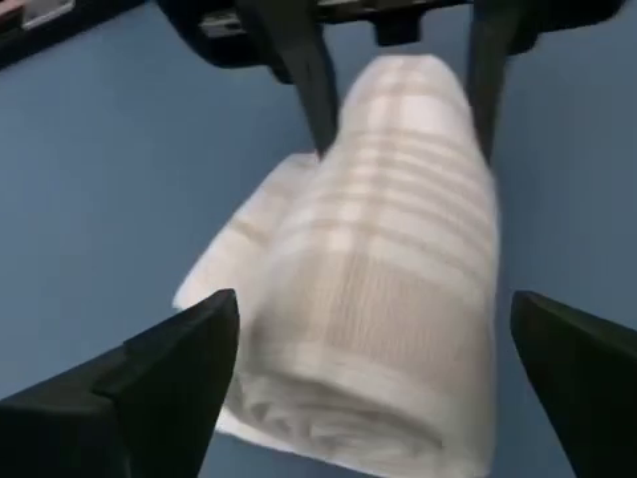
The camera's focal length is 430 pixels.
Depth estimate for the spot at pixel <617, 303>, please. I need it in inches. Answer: The camera sees the spot at pixel <617, 303> at a depth of 7 inches.
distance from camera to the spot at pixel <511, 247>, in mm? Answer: Seen from the camera, the spot at pixel <511, 247> lies at a depth of 192 millimeters.
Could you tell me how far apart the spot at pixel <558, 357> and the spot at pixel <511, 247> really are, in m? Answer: The direct distance between the spot at pixel <558, 357> and the spot at pixel <511, 247> works out to 0.11 meters.
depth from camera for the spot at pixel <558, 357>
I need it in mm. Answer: The spot at pixel <558, 357> appears at a camera distance of 86 millimeters.
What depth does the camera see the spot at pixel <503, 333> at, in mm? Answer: The camera sees the spot at pixel <503, 333> at a depth of 175 millimeters.
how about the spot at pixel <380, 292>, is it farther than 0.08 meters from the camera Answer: Yep.
